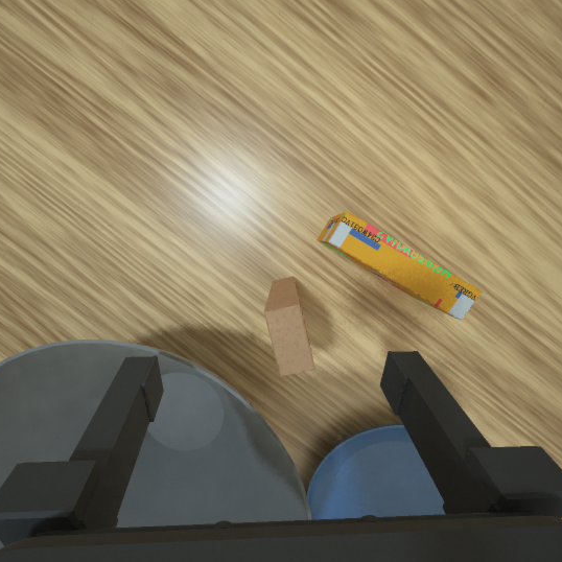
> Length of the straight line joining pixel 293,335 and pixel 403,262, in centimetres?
8.7
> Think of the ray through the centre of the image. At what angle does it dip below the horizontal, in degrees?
81
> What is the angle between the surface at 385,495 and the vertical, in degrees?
90
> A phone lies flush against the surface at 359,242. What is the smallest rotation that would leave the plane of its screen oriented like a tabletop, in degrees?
0
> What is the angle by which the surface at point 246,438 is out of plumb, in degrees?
34
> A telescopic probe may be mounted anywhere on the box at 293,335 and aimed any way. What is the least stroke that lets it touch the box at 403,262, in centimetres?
3.7
